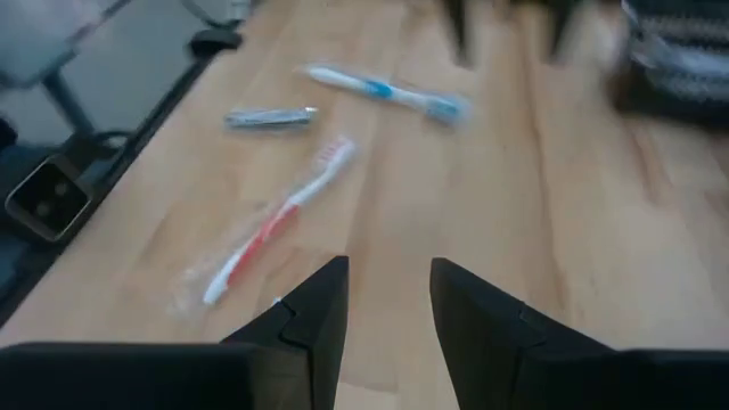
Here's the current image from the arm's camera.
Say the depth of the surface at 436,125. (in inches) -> I'd estimate 12.6 in.
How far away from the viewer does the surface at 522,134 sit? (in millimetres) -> The surface at 522,134 sits about 311 mm away.
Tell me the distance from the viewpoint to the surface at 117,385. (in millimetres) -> Somewhere near 34 mm.
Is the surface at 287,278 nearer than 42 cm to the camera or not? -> Yes.
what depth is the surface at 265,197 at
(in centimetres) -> It's roughly 27.9 cm from the lens.
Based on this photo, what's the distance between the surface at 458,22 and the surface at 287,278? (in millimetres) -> roughly 173 mm
